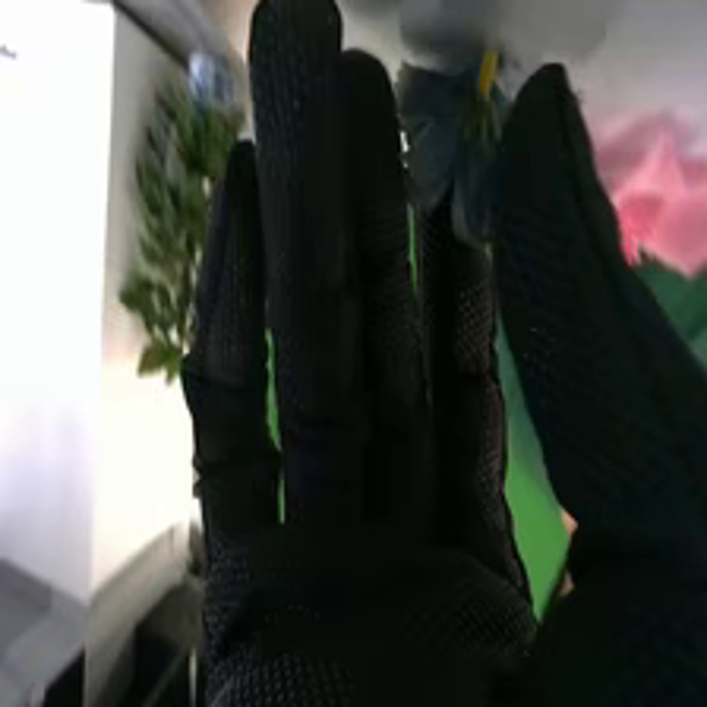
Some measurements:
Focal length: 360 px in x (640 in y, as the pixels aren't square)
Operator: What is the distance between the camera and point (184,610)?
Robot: 125.6 inches
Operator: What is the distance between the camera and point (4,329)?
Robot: 88.7 inches
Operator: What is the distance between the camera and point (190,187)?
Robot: 95.7 inches
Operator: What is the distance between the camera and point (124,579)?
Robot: 106.4 inches
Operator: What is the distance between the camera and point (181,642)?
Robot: 116.8 inches
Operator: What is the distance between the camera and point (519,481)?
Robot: 47.4 inches
